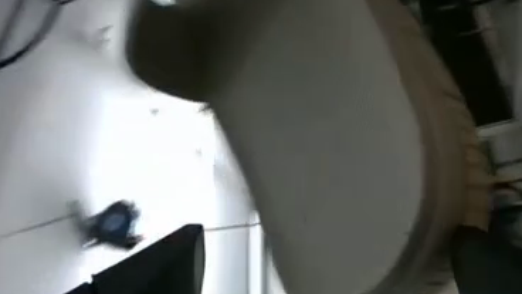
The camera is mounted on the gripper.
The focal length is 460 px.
The approach-axis offset between the TCP and the lifted grey slide at (x=318, y=147) is 4.4 cm.
